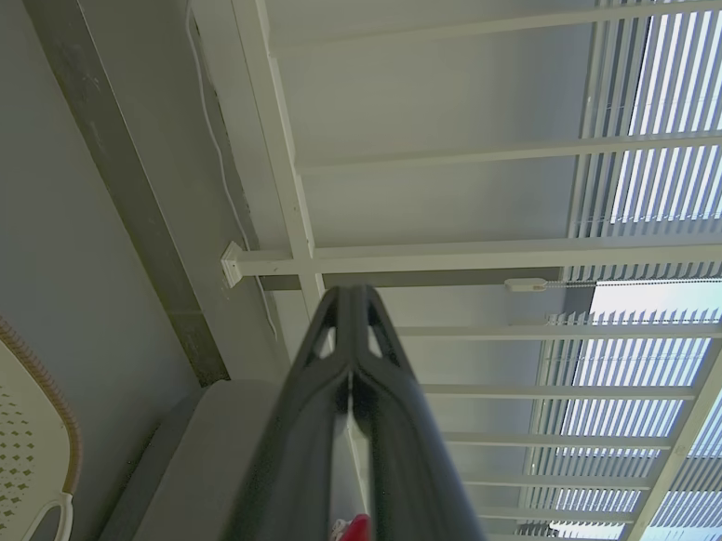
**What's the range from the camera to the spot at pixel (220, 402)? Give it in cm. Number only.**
72.2

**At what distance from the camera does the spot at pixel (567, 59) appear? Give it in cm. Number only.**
86.9

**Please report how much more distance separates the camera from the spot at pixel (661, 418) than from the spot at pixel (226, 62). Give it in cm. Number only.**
23.8

